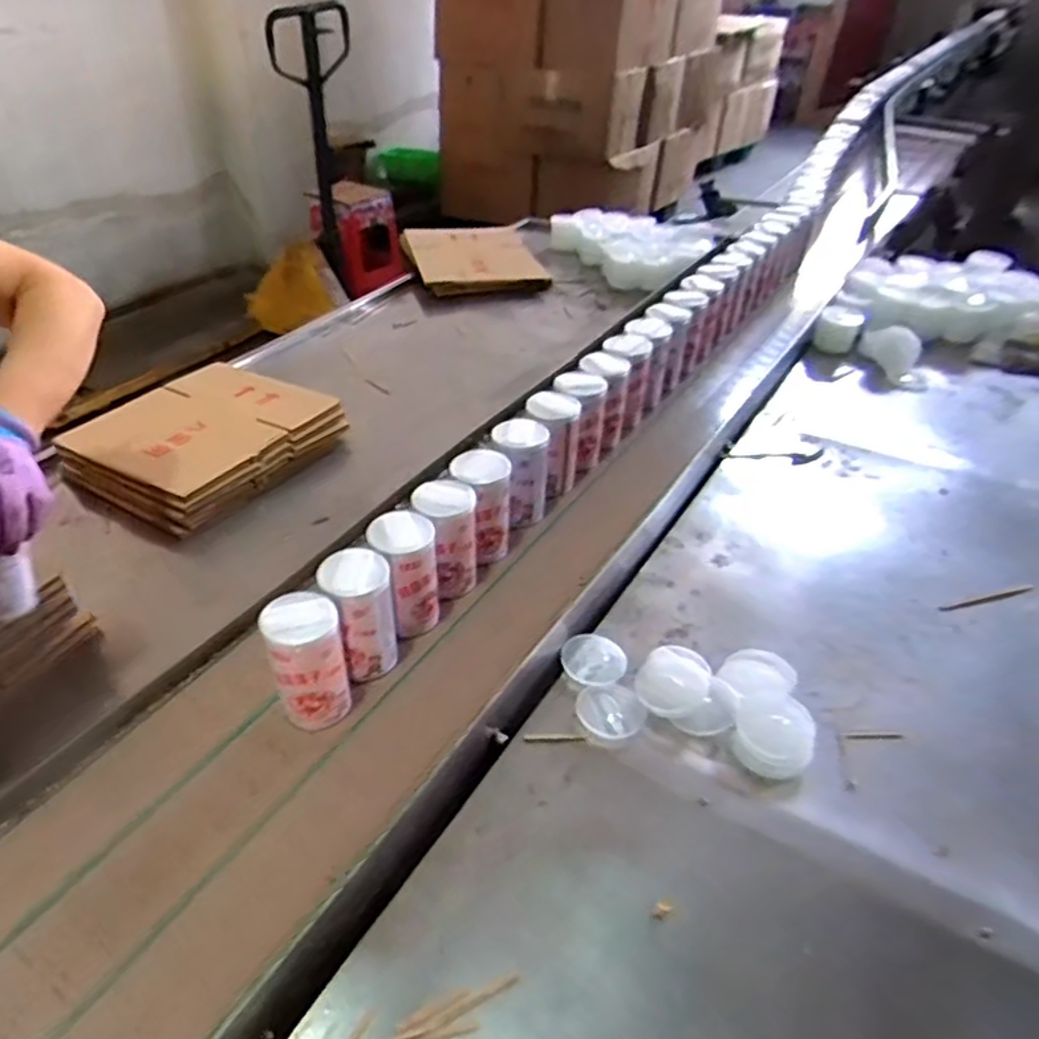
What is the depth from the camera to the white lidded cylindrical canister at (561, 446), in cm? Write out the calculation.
Edges: (542, 390), (569, 491)
Physical span across the line of sight ~ 13.4 cm
Span in pixels = sqrt((569 - 542)**2 + (491 - 390)**2) = 105 px
Focal length ~ 740 px
Depth = focal length * physical span / span in pixels = 740 * 13.4 / 105 = 94.4 cm
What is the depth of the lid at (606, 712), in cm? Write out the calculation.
Edges: (574, 714), (646, 714)
Physical span across the line of sight ~ 7.1 cm
Span in pixels = 646 - 574 = 72 px
Depth = focal length * physical span / span in pixels = 740 * 7.1 / 72 = 73.0 cm
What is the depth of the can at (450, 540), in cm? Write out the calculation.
Edges: (431, 480), (467, 594)
Physical span across the line of sight ~ 12.9 cm
Span in pixels = sqrt((467 - 431)**2 + (594 - 480)**2) = 120 px
Depth = focal length * physical span / span in pixels = 740 * 12.9 / 120 = 79.5 cm
